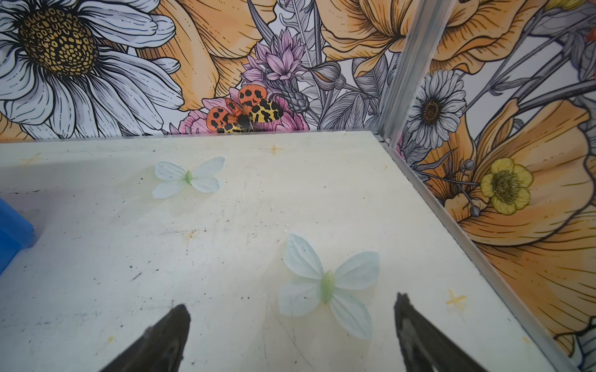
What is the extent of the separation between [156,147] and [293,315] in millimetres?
323

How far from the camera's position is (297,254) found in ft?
0.721

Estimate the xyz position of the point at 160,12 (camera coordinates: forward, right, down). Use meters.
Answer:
(0.298, -0.188, -0.243)

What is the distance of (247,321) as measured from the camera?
176 mm

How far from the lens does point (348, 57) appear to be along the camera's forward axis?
368 mm

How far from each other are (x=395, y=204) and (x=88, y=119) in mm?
542

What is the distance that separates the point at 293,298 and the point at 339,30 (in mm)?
377

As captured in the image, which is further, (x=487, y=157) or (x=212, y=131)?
(x=212, y=131)

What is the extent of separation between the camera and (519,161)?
239mm

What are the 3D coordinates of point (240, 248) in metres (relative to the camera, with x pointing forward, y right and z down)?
(0.223, -0.056, 0.054)

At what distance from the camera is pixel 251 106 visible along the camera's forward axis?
0.401 metres

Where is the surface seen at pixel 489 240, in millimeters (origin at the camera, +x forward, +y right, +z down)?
(277, 262, 57)

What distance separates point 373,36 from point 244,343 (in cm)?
44.2

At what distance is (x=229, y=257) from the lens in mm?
215

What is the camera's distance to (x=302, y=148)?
1.164 ft

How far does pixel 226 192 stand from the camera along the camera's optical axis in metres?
0.278

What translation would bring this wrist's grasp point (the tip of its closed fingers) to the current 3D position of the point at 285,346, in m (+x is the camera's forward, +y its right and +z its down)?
(0.071, -0.005, 0.063)

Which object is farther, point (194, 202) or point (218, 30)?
point (218, 30)

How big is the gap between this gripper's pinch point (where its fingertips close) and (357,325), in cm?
11.3

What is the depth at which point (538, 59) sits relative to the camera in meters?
0.220

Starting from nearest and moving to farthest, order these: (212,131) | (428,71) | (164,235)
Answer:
(164,235) → (428,71) → (212,131)

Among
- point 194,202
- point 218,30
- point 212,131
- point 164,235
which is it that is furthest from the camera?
point 212,131

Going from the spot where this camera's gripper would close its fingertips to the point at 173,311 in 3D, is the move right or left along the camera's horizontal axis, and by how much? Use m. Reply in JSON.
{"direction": "left", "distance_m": 0.048}

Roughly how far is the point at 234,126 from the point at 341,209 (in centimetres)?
28.2

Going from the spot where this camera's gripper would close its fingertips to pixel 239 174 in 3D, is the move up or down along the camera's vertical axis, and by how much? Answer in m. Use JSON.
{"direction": "up", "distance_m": 0.077}

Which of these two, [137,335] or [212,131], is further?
[212,131]

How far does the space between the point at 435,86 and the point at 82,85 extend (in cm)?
58.1
